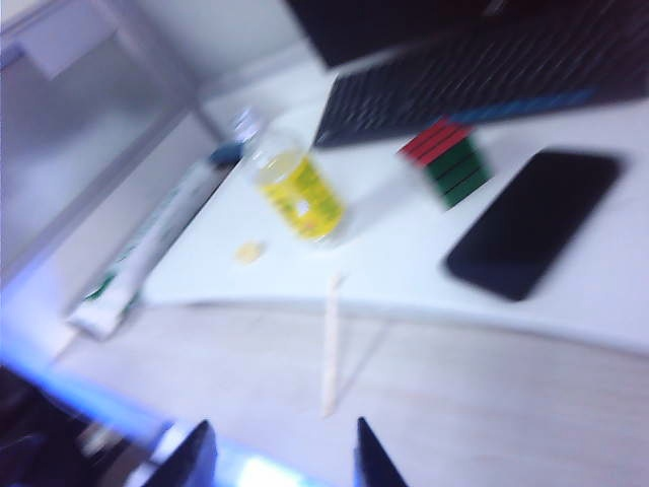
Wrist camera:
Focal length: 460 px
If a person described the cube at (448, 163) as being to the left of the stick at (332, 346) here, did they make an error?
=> yes
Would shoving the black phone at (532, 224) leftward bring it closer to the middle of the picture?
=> yes
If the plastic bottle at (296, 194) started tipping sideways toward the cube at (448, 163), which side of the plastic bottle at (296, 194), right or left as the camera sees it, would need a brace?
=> right
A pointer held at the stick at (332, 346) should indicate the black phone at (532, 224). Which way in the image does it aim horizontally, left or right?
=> right
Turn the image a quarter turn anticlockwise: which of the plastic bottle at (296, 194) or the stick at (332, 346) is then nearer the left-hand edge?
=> the plastic bottle
